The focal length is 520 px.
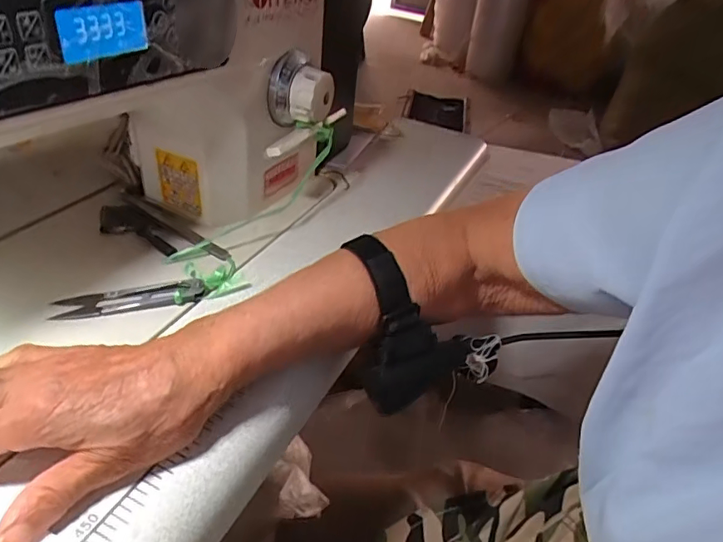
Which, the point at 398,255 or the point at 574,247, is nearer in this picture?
the point at 574,247

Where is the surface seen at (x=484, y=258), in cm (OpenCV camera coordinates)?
(8.0, -0.8, 34.0)

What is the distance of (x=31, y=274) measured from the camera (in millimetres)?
393

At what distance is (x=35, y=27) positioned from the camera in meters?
0.249

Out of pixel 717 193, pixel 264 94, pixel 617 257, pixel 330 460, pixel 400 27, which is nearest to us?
pixel 717 193

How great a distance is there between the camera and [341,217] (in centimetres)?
49.1

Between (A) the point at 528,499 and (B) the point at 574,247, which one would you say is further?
(A) the point at 528,499

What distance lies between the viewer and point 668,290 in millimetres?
219

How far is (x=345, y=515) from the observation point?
1.627 ft

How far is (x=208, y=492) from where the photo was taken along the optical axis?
0.897 feet

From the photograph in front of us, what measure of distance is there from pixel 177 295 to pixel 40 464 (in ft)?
0.445

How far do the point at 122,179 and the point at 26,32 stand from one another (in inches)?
9.44

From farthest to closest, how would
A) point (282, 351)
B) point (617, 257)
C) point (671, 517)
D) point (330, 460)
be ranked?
point (330, 460)
point (282, 351)
point (617, 257)
point (671, 517)

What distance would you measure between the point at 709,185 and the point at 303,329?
0.210m

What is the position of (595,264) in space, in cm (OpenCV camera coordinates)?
(12.3, -0.3, 27.5)

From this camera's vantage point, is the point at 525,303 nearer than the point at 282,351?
No

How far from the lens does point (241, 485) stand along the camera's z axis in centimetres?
29.1

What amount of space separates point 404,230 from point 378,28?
135.6 centimetres

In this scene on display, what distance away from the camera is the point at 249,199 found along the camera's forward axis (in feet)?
1.487

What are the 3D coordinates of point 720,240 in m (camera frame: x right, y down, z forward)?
(0.136, -0.012, 0.199)

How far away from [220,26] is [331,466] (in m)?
0.714

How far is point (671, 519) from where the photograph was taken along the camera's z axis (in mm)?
227

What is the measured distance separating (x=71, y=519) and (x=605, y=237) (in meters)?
0.296
